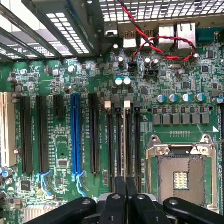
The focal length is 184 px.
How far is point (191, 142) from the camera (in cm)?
20.3
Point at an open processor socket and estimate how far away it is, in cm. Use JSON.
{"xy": [180, 175], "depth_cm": 20.4}
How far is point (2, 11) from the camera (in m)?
0.116
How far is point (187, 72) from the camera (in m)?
0.201
